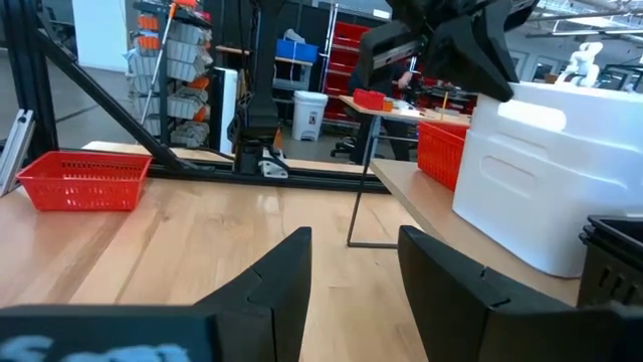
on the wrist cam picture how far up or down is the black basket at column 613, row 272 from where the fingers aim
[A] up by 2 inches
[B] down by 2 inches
B
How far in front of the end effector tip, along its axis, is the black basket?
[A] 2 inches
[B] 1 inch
A
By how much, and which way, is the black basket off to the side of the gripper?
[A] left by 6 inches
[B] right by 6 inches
B
